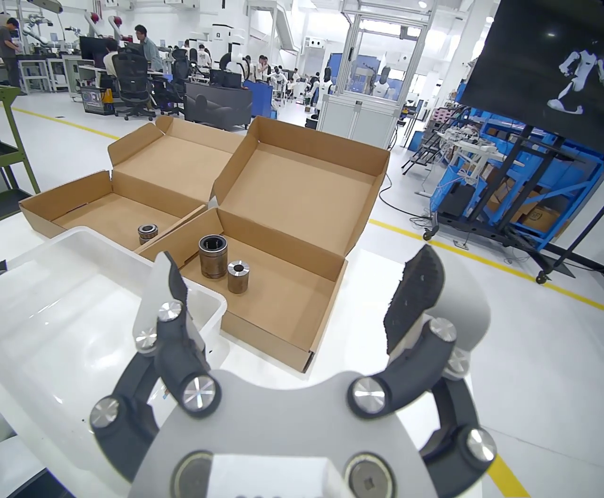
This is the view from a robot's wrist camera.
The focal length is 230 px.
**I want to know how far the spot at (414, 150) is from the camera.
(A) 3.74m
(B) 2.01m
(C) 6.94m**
A

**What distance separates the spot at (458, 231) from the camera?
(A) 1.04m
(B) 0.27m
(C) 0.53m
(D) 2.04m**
D

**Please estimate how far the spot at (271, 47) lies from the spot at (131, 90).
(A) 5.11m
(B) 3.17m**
B

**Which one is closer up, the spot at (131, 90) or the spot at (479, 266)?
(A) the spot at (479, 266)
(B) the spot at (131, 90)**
A

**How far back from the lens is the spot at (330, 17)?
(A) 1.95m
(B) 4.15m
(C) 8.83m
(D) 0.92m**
B

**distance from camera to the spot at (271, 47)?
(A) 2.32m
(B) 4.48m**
B

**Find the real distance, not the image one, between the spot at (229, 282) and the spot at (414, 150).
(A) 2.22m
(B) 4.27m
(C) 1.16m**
B

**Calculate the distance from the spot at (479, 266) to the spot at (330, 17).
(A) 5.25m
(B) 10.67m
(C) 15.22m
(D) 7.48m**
A

